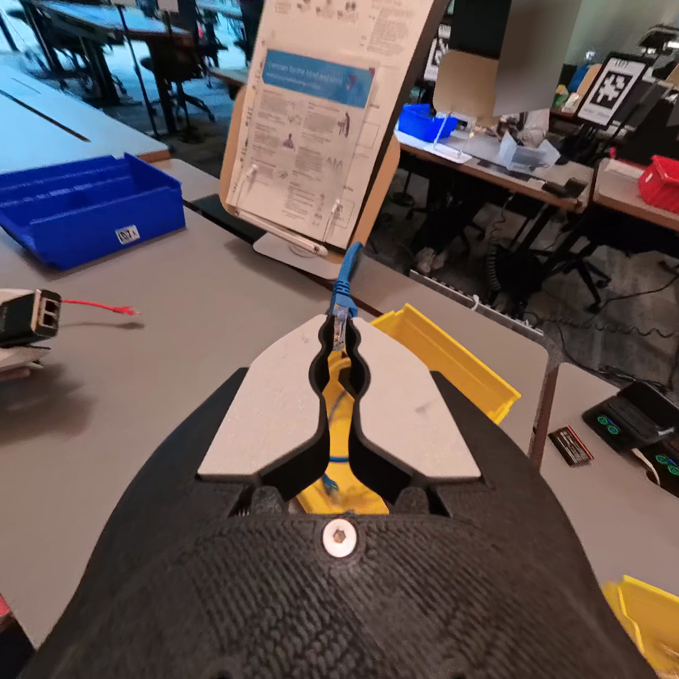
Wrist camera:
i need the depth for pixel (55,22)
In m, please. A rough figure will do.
2.58 m
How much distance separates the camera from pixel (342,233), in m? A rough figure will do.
0.52 m
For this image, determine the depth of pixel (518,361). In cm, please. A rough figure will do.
57 cm
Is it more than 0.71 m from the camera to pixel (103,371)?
No
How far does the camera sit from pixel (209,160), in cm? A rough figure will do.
272 cm
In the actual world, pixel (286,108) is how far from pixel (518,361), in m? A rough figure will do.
0.64 m
